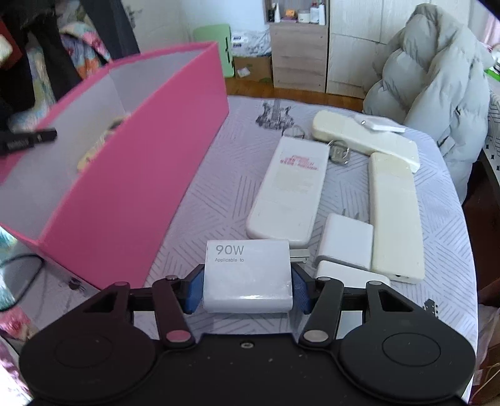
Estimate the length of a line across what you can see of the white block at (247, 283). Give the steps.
Physical size: about 4.2 cm
Edge pixels: (247, 240), (247, 313)
Apparent size = 313 - 240 = 73 px
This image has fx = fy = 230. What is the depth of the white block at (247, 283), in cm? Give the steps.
Depth = focal length * physical size / apparent size = 230 * 4.2 / 73 = 13.2 cm
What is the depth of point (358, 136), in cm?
23.4
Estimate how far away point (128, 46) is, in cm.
63.7
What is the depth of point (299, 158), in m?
0.218
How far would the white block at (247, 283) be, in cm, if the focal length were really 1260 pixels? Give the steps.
Depth = focal length * physical size / apparent size = 1260 * 4.2 / 73 = 72.5 cm
